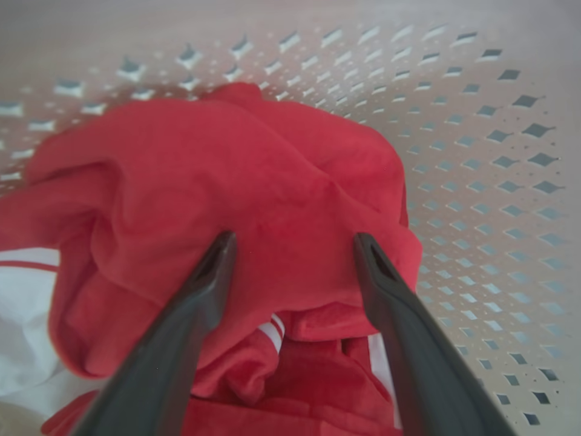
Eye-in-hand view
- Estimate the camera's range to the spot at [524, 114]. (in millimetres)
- 119 millimetres.
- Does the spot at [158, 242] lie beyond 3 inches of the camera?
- Yes.
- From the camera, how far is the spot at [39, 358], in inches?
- 5.2 inches.
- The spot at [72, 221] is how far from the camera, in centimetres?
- 10.4 centimetres.
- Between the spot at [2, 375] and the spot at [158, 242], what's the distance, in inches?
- 3.9 inches.
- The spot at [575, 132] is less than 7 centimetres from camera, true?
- No.
